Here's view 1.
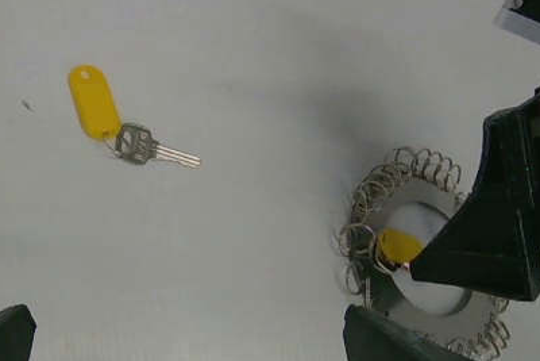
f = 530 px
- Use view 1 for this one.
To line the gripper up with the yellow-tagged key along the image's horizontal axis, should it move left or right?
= left
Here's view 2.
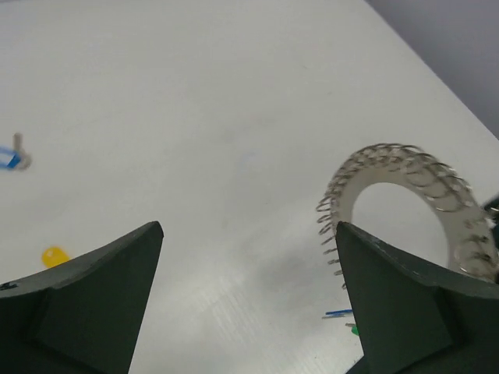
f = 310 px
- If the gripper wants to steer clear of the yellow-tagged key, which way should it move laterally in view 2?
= right
